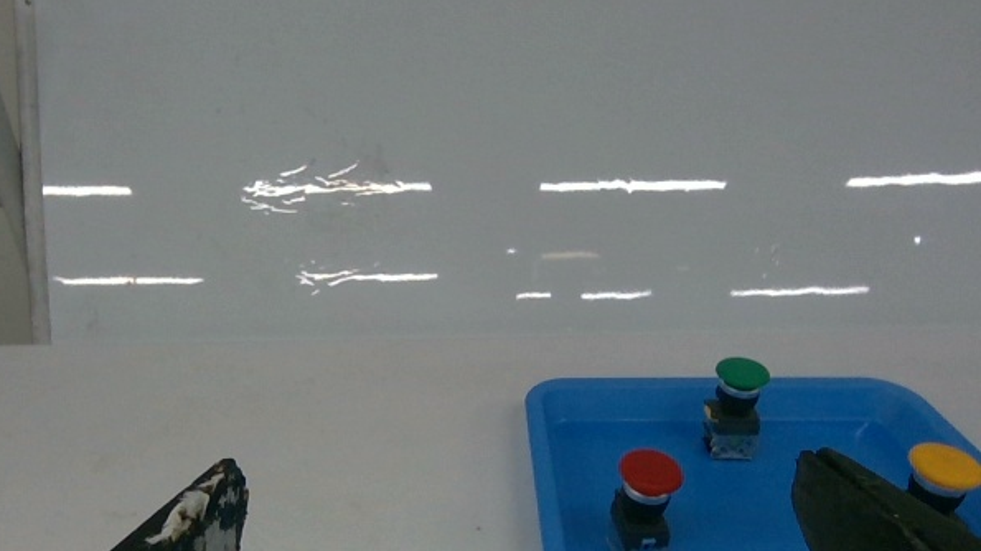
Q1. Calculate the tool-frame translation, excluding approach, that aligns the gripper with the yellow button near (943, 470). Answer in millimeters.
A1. It's 282 millimeters to the right and 212 millimeters down.

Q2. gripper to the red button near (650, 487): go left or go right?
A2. The red button near (650, 487)? right.

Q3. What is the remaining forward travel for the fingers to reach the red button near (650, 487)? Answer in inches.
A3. About 8.2 inches along the axis.

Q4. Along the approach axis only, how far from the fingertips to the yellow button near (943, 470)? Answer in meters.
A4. Around 0.222 meters forward.

